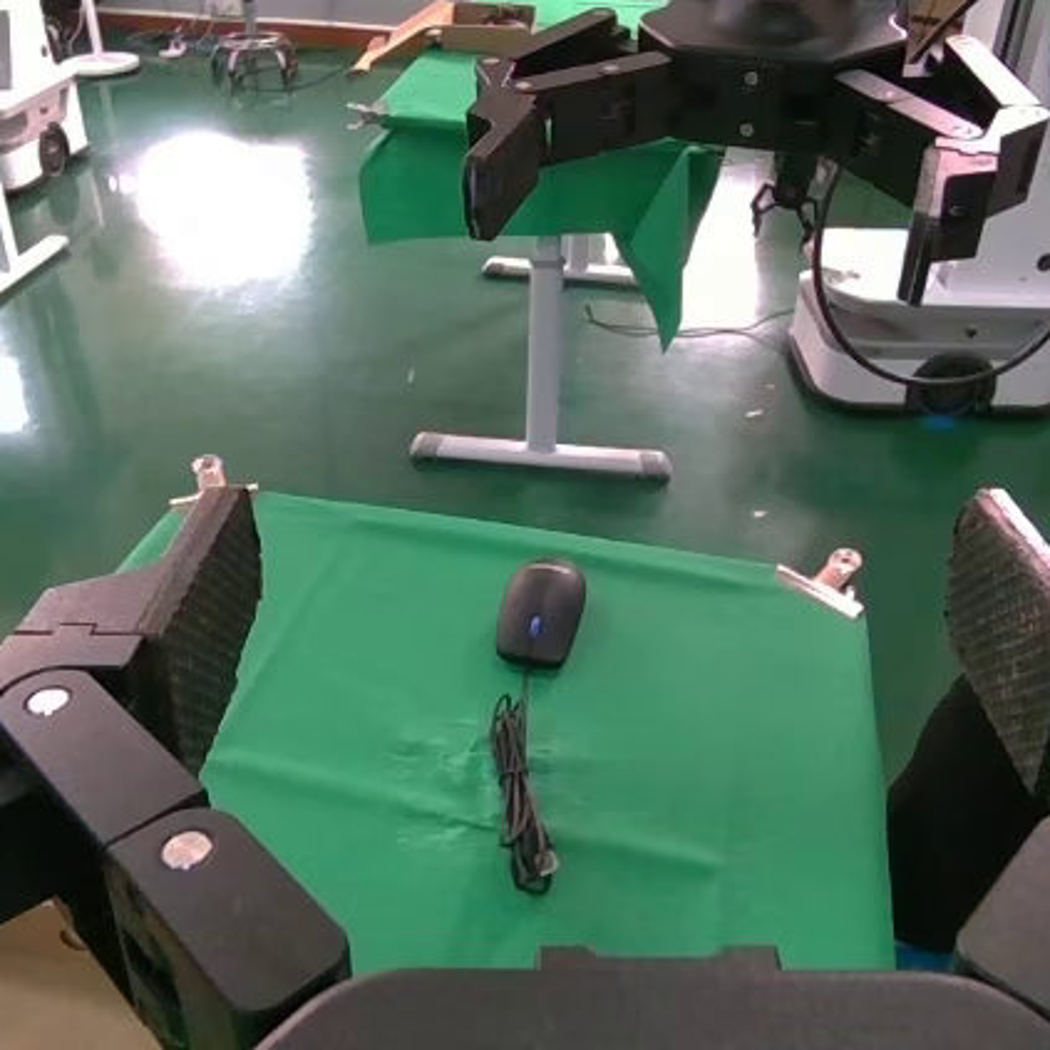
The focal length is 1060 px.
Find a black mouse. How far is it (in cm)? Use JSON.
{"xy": [542, 611], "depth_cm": 80.6}
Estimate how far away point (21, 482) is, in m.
2.01
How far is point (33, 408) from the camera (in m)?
2.21
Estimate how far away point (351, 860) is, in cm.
66.6
